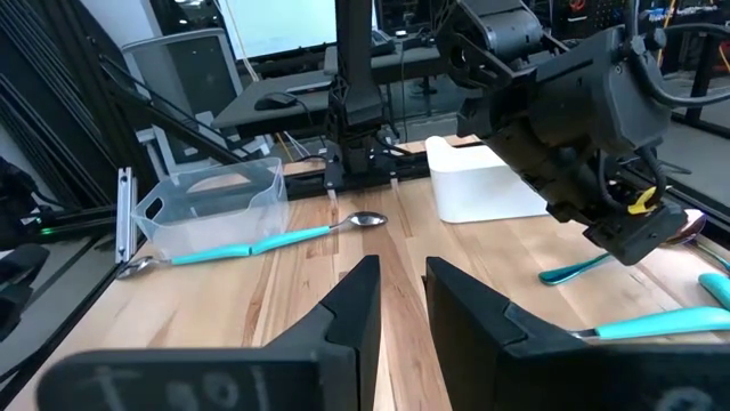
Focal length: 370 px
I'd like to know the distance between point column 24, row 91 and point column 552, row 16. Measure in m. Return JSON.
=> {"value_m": 3.04}
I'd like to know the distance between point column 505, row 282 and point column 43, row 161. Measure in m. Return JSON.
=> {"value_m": 2.95}
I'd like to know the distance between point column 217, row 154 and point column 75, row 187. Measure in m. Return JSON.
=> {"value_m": 2.49}
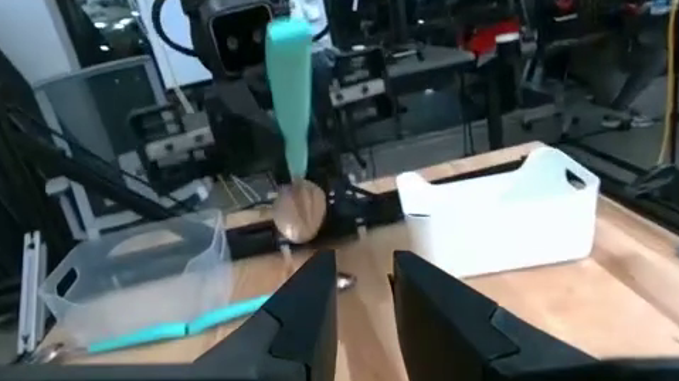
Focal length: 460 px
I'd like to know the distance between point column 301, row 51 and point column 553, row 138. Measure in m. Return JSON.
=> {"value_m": 3.32}
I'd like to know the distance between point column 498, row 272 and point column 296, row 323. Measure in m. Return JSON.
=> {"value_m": 0.46}
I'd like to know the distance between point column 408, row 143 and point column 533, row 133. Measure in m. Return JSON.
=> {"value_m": 0.90}
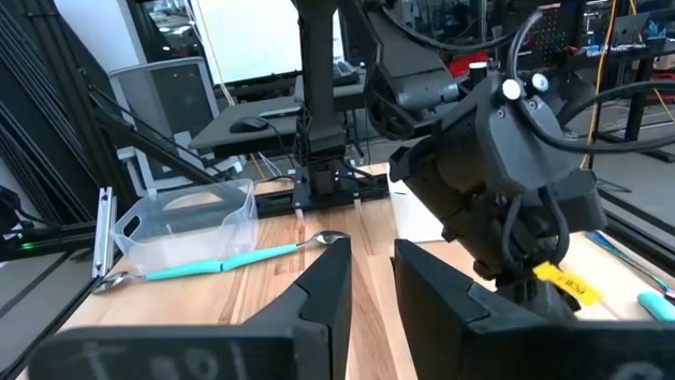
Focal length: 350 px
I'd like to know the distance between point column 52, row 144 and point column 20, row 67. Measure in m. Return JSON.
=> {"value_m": 0.50}
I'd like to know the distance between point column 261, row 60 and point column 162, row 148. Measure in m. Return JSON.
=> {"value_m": 2.67}
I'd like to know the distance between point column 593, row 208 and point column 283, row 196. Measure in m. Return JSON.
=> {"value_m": 0.52}
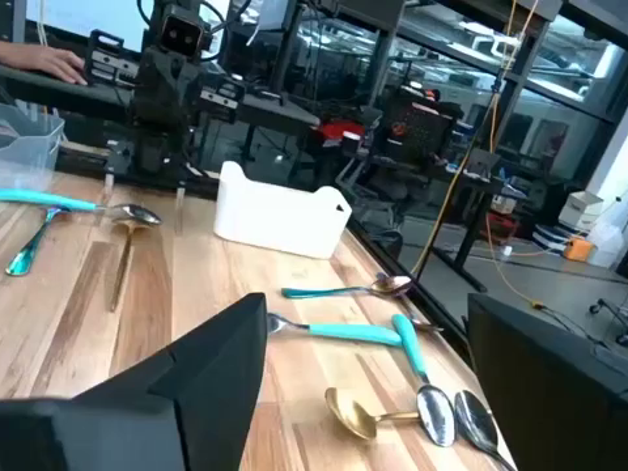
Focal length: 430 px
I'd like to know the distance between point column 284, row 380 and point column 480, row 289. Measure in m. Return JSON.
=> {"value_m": 3.05}
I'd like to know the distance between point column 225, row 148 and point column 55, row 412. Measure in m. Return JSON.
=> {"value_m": 3.73}
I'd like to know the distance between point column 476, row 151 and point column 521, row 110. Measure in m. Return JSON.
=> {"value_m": 1.89}
